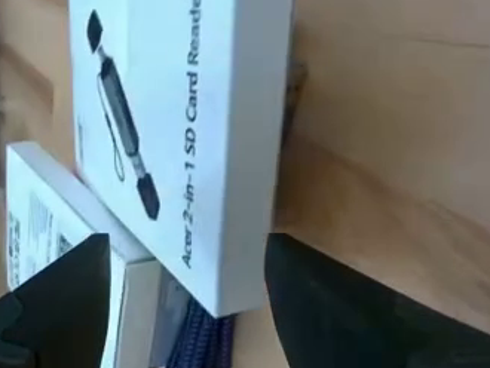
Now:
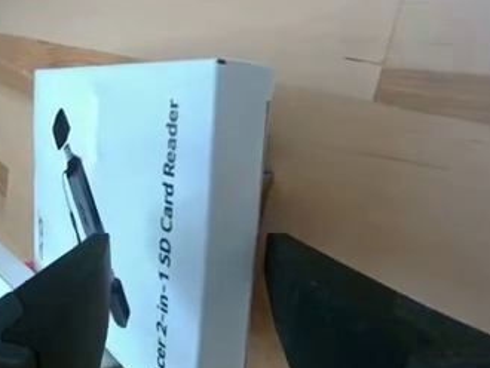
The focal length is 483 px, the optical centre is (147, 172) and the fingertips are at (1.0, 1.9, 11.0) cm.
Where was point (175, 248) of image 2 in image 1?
[200, 137]
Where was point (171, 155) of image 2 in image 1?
[195, 42]
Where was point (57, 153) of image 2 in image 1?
[91, 57]
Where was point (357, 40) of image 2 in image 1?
out of view
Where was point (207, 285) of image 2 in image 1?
[229, 177]
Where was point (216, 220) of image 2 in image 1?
[237, 106]
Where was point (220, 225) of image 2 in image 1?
[242, 112]
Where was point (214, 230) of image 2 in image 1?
[236, 117]
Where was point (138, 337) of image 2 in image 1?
[168, 228]
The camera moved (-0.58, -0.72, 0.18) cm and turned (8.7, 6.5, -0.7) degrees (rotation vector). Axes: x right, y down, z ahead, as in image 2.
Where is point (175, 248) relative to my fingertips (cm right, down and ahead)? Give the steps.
Match in image 1: (200, 137)
Lens distortion: small
Corrected for the turn = (200, 137) rotated by (-8.7, -6.5, 0.7) degrees = (145, 211)
Shift in y = 211 - 248 = -37 px
Pixels from centre = 211 - 172 = 39 px
Depth = (focal length * move down - pixels from centre * move ahead) / shift = (483 * (-0.72) - 39 * 0.18) / (-37) = (-347.76 - 7.02) / (-37) = -354.78 / (-37) = 9.6 cm
Right of the camera = (x - centre x) * depth / focal length = (175 - 147) * 9.6 / 483 = 0.6 cm
Down from the camera = (y - centre y) * depth / focal length = (248 - 172) * 9.6 / 483 = 1.5 cm
Offset = (right, down, depth) - fingertips = (0.6, 1.5, 9.6) - (1.0, 1.9, 11.0) = (-0.4, -0.4, -1.4) cm
Between the fingers? yes
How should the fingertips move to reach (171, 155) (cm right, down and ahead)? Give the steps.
Match in image 1: (195, 42)
Lens distortion: small
Corrected for the turn = (195, 42) rotated by (-8.7, -6.5, 0.7) degrees = (140, 119)
Shift in y = 119 - 155 = -36 px
Pixels from centre = 119 - 172 = -53 px
Depth = (focal length * move down - pixels from centre * move ahead) / shift = (483 * (-0.72) - (-53) * 0.18) / (-36) = (-347.76 - (-9.54)) / (-36) = -338.22 / (-36) = 9.4 cm
Right of the camera = (x - centre x) * depth / focal length = (171 - 147) * 9.4 / 483 = 0.5 cm
Down from the camera = (y - centre y) * depth / focal length = (155 - 172) * 9.4 / 483 = -0.3 cm
Offset = (right, down, depth) - fingertips = (0.5, -0.3, 9.4) - (1.0, 1.9, 11.0) = (-0.5, -2.2, -1.6) cm
Between the fingers? no
